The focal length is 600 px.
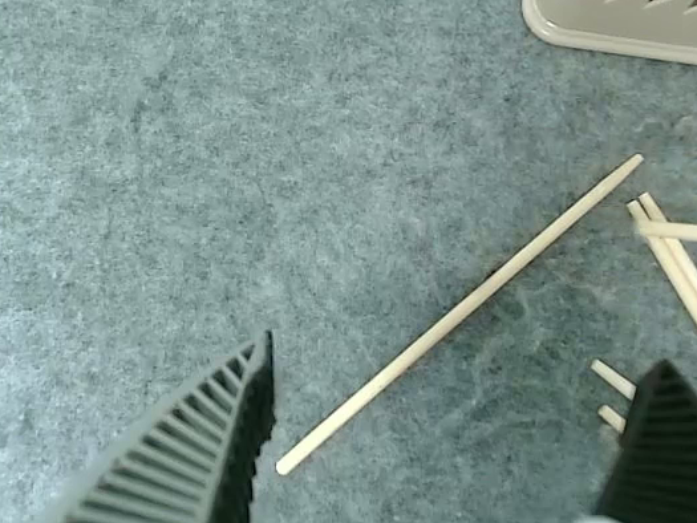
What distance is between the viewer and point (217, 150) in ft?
0.78

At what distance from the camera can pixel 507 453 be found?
8.43 inches

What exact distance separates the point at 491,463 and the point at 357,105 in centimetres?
14.5

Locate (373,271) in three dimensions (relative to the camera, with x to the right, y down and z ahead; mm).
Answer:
(10, 4, 227)

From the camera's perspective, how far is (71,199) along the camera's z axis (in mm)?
235

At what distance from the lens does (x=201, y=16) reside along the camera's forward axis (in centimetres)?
25.1

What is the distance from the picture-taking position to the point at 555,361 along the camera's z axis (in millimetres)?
219

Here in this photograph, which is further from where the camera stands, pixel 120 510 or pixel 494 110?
pixel 494 110

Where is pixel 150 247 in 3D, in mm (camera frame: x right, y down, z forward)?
(-76, -5, 230)

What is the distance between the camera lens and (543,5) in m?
0.24

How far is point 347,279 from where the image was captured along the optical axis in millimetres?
227

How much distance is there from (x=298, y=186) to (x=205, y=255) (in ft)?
0.15

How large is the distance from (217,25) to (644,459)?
226 mm

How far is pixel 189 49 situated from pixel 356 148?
0.08m

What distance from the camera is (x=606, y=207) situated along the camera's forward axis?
0.23 m

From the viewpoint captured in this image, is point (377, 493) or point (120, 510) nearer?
point (120, 510)

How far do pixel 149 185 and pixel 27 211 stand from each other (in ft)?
0.16

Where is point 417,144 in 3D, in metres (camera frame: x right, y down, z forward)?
(0.027, -0.046, 0.237)

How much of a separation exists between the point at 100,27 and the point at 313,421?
0.600 ft

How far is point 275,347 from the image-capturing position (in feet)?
0.73
